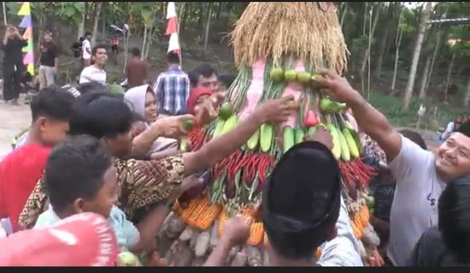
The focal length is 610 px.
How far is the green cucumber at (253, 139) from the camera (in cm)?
222.9
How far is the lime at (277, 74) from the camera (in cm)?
223.6
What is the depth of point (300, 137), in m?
2.21
